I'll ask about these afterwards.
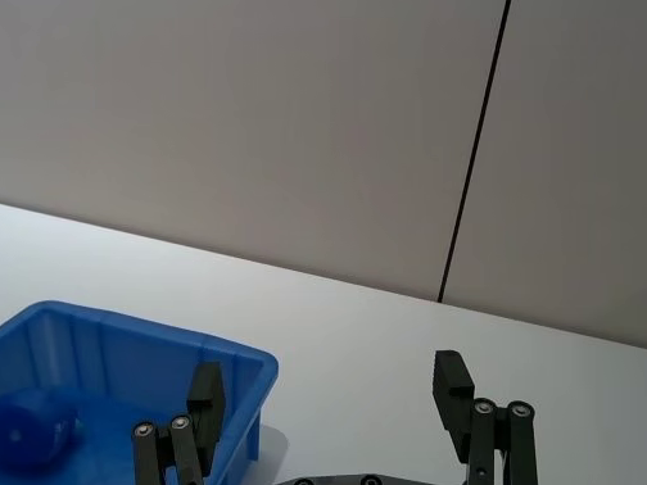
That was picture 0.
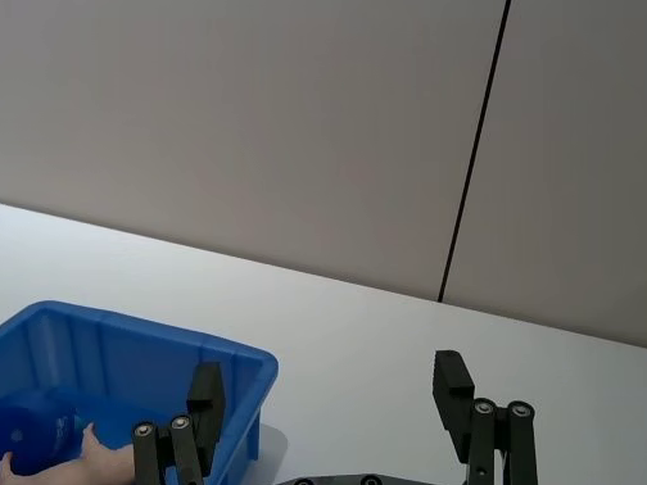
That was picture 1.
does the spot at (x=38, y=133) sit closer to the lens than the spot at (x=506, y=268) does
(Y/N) N.
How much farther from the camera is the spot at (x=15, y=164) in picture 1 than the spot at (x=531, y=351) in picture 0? 14.4 cm.
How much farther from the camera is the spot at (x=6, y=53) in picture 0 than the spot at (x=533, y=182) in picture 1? 8.8 cm.
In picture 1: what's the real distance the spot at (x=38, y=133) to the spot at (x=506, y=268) 54.8 cm.
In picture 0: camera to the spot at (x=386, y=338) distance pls 46.9 cm.
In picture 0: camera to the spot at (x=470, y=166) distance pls 48.6 cm.
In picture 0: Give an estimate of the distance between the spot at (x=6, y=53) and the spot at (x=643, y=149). 65.5 cm.
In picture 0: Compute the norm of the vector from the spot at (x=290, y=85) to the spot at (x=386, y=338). 26.0 cm.
